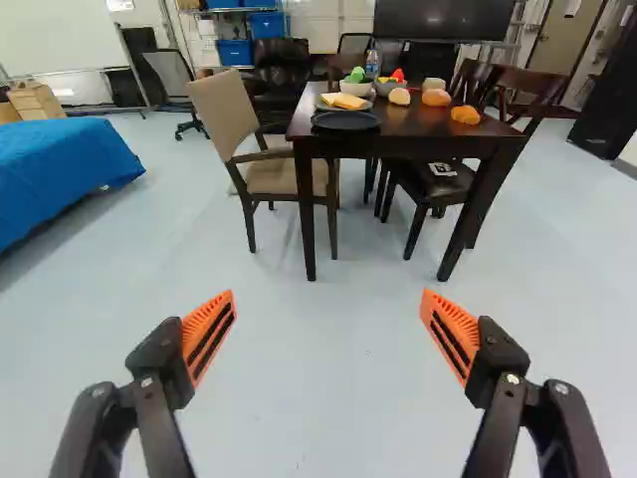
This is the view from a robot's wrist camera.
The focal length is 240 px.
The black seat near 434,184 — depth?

109.7 cm

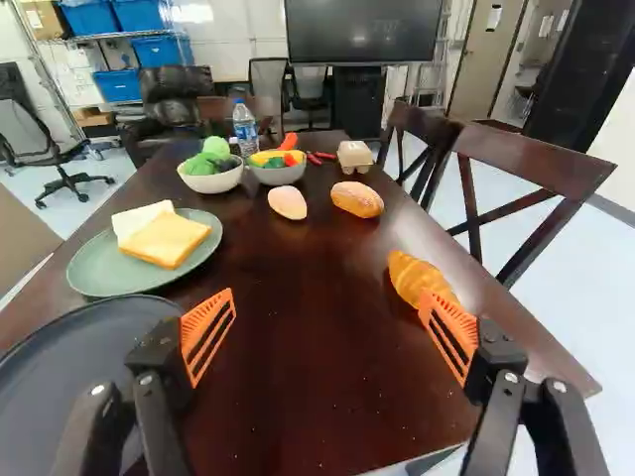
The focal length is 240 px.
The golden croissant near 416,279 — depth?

34.0 cm

